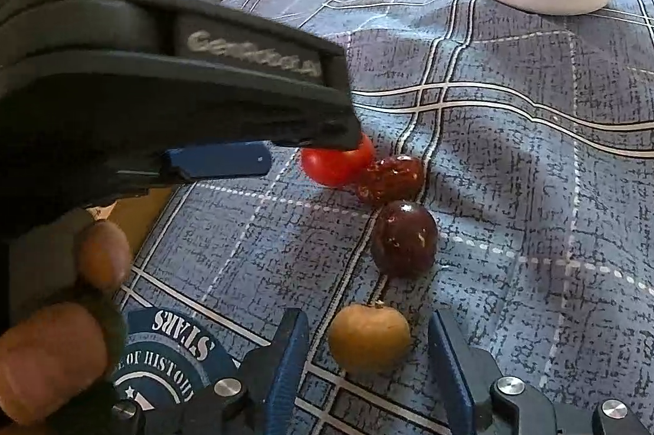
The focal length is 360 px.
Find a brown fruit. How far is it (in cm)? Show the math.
Pixel: (368, 339)
Endpoints: (327, 337), (411, 337)
Size in the image = 411 - 327 = 84 px
True size ≈ 2.8 cm
Distance from the camera = focal length · true size / size in the image = 360 · 2.8 / 84 = 12.0 cm
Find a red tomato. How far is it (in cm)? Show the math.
Pixel: (325, 166)
Endpoints: (304, 172), (375, 154)
Size in the image = √((375 - 304)² + (172 - 154)²) = 73 px
True size ≈ 3.4 cm
Distance from the camera = focal length · true size / size in the image = 360 · 3.4 / 73 = 16.8 cm
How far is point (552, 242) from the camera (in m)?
0.119
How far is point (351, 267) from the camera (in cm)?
15.2
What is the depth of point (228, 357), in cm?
14.7
